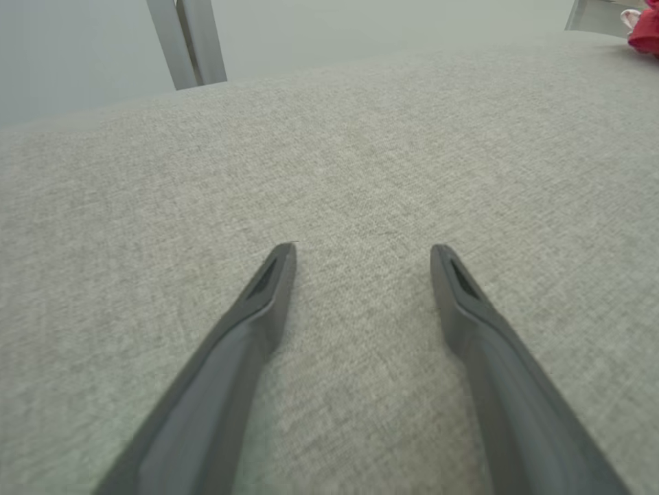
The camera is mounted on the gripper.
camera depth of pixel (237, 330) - 0.075 m
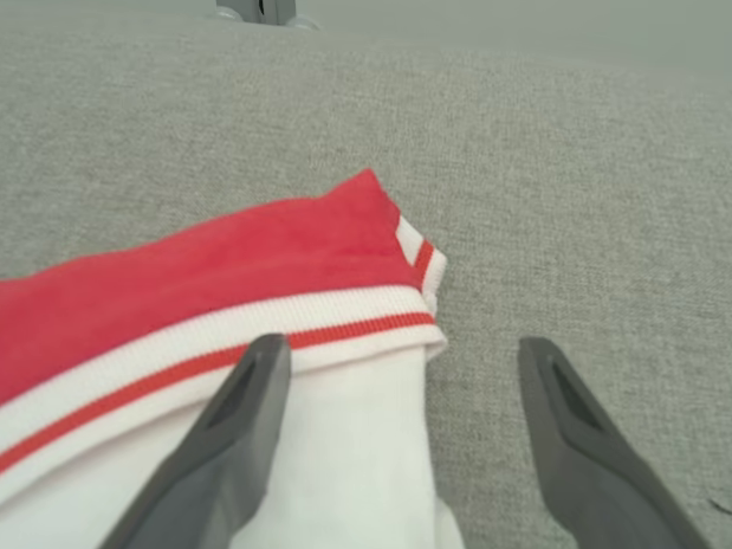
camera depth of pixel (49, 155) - 0.189 m
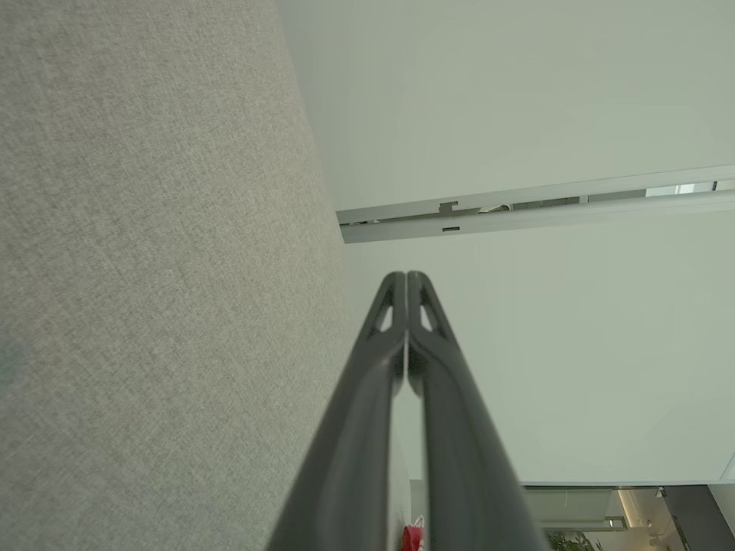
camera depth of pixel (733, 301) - 0.725 m
